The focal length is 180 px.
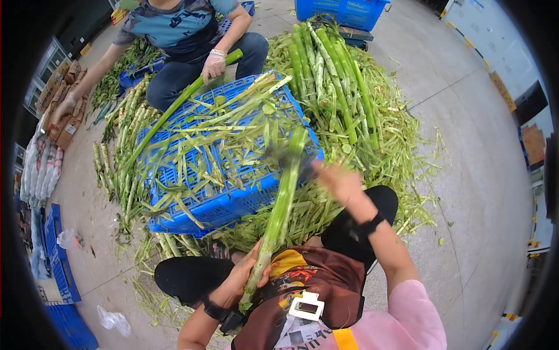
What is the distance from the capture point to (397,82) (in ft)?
3.404

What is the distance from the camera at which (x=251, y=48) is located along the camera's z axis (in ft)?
1.761

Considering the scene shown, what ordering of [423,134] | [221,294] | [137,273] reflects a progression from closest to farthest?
[221,294]
[137,273]
[423,134]

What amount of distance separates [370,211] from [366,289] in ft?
2.087

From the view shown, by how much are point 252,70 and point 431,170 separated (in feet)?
3.889

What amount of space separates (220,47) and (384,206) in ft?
2.509

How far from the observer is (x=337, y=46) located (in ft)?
2.082

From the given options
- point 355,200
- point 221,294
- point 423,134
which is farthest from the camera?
point 423,134

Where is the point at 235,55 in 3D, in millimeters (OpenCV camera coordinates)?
(-188, -452, 523)

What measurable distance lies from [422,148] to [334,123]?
727 mm

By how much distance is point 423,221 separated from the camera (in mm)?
794

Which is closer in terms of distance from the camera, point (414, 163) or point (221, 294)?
point (221, 294)

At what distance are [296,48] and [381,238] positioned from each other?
0.827 metres

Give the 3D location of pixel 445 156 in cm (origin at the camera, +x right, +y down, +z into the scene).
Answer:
(115.6, -16.0, 90.7)

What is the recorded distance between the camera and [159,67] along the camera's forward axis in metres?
0.871

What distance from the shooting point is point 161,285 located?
356 millimetres

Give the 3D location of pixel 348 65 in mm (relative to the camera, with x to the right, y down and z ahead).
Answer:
(279, -510, 658)

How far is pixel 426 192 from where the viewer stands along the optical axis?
83.9 centimetres

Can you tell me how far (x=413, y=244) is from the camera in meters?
0.762

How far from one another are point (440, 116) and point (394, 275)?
144.6 centimetres

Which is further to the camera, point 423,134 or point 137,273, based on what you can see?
point 423,134

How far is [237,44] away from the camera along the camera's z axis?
521 millimetres
